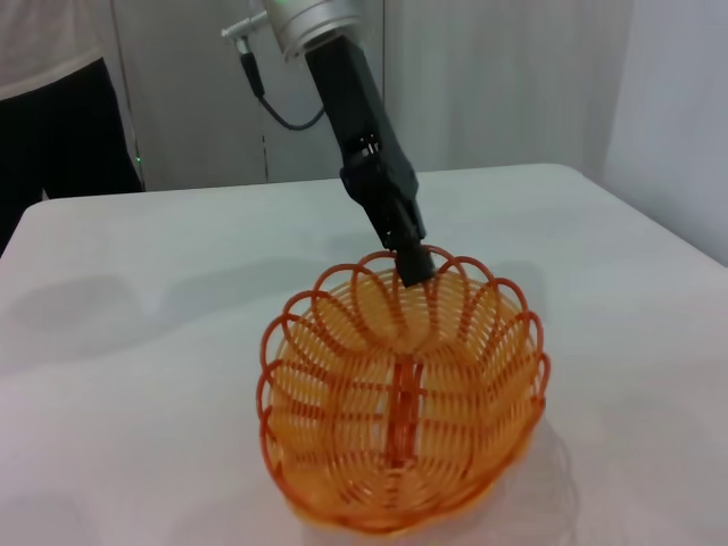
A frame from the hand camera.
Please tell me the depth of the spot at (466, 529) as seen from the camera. 34.5 cm
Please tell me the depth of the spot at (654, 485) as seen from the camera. 37.6 cm
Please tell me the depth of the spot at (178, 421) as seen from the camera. 40.9 cm
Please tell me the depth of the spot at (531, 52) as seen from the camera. 97.1 cm
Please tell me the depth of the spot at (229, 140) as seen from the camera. 173.7 cm
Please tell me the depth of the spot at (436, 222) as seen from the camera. 67.7 cm
